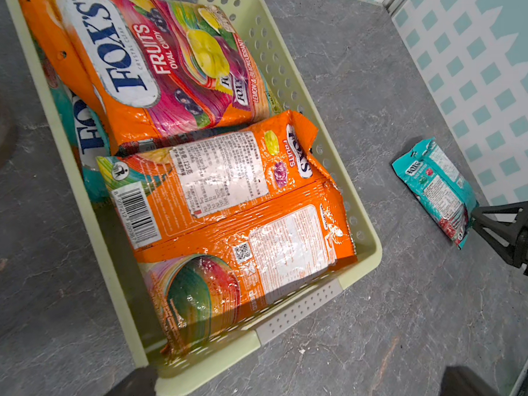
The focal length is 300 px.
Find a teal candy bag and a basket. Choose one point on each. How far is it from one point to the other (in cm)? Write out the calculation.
Teal candy bag: pixel (425, 170), depth ≈ 49.0 cm
Basket: pixel (183, 373), depth ≈ 16.2 cm
Gap in the image plane ≈ 31.5 cm
Depth gap = 49.0 - 16.2 = 32.8 cm
Straight-line distance = sqrt(gap in the image plane^2 + depth gap^2) = sqrt(31.5^2 + 32.8^2) = 45.5 cm
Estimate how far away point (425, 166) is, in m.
0.49
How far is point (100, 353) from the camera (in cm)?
21.2
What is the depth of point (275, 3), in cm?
46.8
